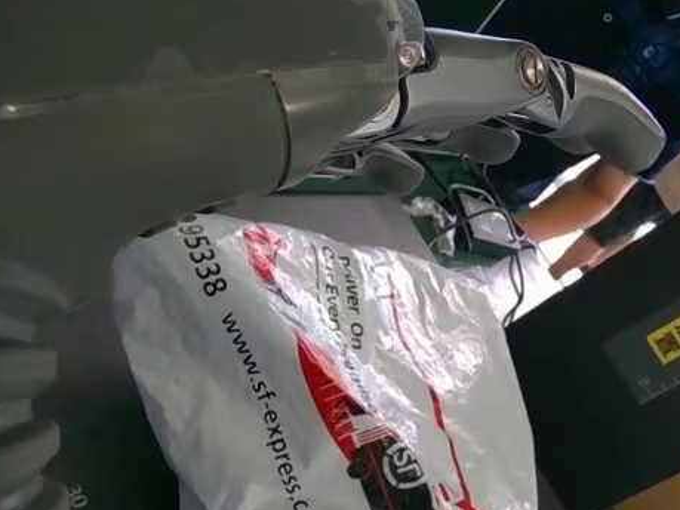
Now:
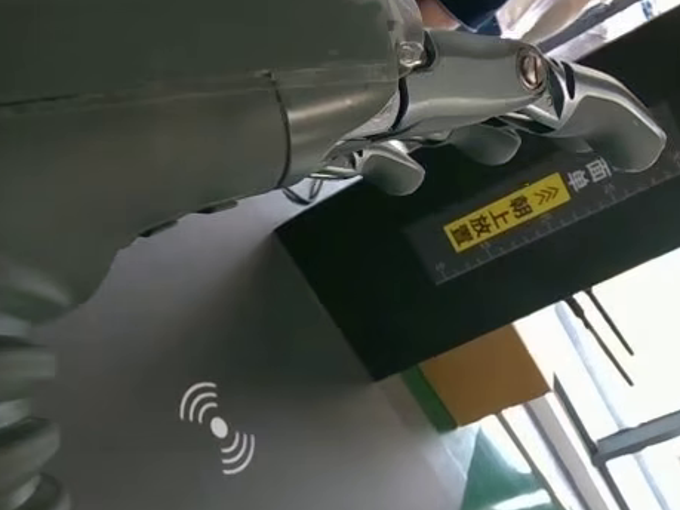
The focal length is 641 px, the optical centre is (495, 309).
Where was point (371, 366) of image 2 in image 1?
[569, 506]
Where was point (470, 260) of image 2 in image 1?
[678, 372]
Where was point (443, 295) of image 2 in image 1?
[651, 416]
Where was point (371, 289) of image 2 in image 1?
[568, 414]
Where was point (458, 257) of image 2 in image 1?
[664, 369]
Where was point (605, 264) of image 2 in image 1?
out of view
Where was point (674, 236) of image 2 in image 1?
out of view
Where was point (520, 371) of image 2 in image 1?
out of view
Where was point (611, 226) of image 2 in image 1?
out of view
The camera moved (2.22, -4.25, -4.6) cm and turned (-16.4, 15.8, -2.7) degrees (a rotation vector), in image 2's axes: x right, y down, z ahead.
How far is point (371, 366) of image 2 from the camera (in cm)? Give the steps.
Match in image 1: (569, 506)
Lens distortion: small
Without the rotation = (569, 506) rotated by (16.4, -15.8, 2.7) degrees = (386, 315)
Parallax in y = 315 - 366 = -51 px
Pixels from centre = 315 - 309 = 6 px
Depth = (focal length * move down - pixels from centre * move ahead) / parallax = (641 * (-4.25) - 6 * (-4.6)) / (-51) = (-2724.25 - (-27.6)) / (-51) = -2696.65 / (-51) = 52.9 cm
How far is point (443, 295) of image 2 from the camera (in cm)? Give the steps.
Match in image 1: (651, 416)
Lens distortion: small
Without the rotation = (651, 416) rotated by (16.4, -15.8, 2.7) degrees = (469, 233)
Parallax in y = 233 - 295 = -62 px
Pixels from centre = 233 - 309 = -76 px
Depth = (focal length * move down - pixels from centre * move ahead) / parallax = (641 * (-4.25) - (-76) * (-4.6)) / (-62) = (-2724.25 - 349.6) / (-62) = -3073.85 / (-62) = 49.6 cm
